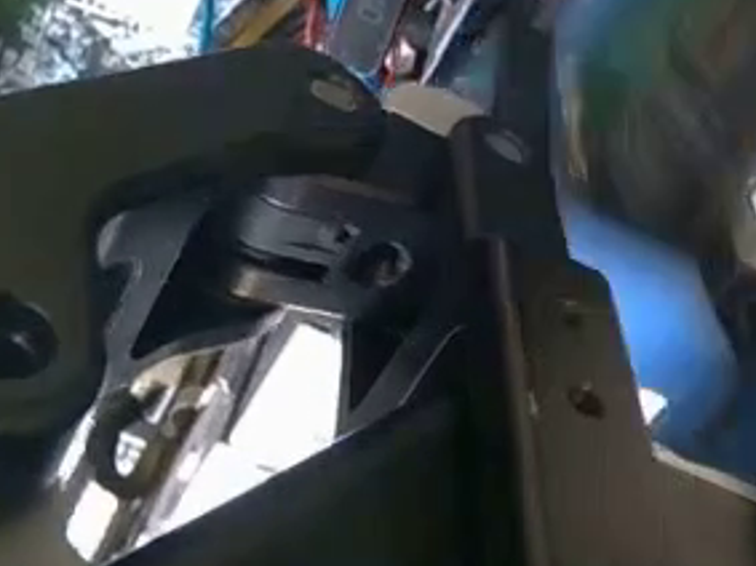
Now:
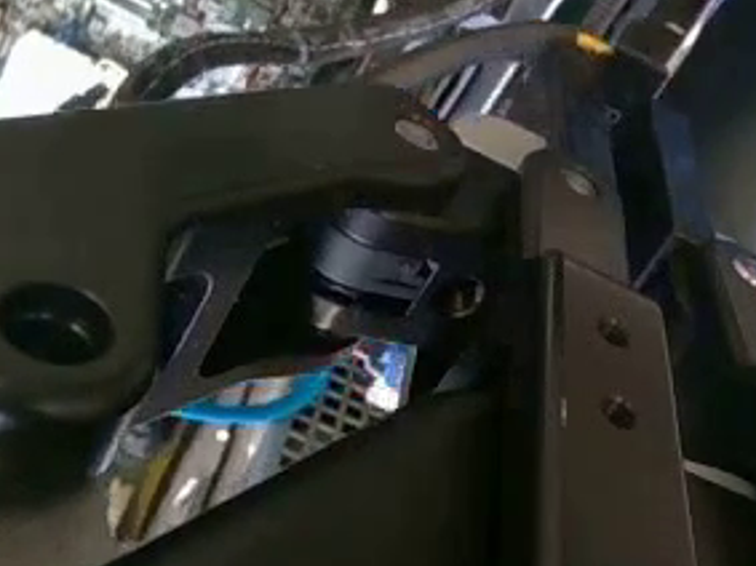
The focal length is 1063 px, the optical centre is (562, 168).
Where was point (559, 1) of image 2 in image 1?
out of view
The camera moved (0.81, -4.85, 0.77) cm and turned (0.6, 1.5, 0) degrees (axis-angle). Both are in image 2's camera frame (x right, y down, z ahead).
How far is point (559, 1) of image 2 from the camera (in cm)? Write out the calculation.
Match in image 1: out of view, so can't triangulate
Estimated depth ≈ 18.1 cm
